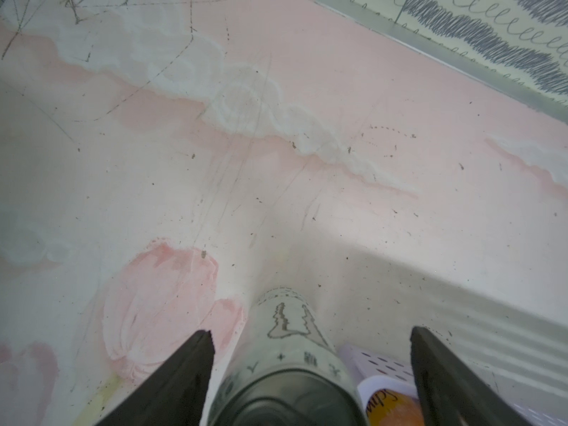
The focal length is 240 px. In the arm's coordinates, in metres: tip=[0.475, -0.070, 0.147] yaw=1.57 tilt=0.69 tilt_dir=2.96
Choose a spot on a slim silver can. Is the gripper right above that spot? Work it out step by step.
Slim silver can: pixel (291, 350)
Where the gripper would land: (311, 342)
Offset right in the image ≈ -0.009 m
Offset up in the image ≈ 0.001 m
Image right, in the arm's axes = (cos(yaw), sin(yaw)) = (cos(1.57), sin(1.57)) = (0.001, 1.000)
Image up, in the arm's axes = (-sin(yaw), cos(yaw)) = (-1.000, 0.001)
Move = offset right × image right + offset up × image up = -0.009 × (0.001, 1.000) + 0.001 × (-1.000, 0.001) = (-0.001, -0.009) m
New position = tip + move = (0.475, -0.070) + (-0.001, -0.009) = (0.474, -0.079) m
Distance to move = √((-0.001)² + (-0.009)²) = 0.009 m
Lined up (within 0.02 m)? 0.009 < 0.02, so yes
